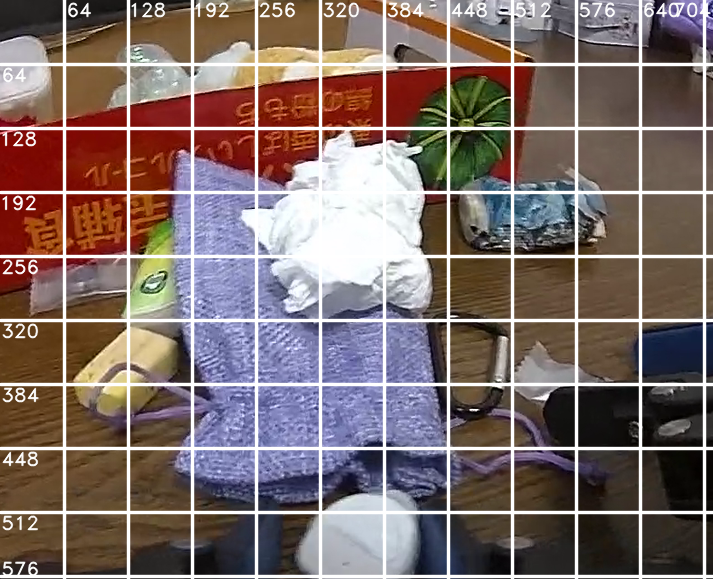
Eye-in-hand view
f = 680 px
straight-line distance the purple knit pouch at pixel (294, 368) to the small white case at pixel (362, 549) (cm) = 5.9
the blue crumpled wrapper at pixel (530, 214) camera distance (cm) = 30.1
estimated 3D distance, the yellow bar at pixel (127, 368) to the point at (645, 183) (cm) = 31.5
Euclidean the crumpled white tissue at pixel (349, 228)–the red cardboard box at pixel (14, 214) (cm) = 14.0
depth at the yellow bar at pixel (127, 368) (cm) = 20.5
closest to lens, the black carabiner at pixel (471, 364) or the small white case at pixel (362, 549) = small white case
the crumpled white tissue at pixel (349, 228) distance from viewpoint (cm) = 21.4
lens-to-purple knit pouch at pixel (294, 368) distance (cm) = 18.6
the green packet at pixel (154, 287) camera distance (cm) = 22.8
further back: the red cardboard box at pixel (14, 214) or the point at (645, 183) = point at (645, 183)
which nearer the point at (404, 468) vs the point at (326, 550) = point at (326, 550)
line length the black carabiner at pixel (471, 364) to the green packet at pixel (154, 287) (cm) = 11.3
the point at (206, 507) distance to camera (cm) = 17.5
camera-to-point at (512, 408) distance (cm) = 21.1
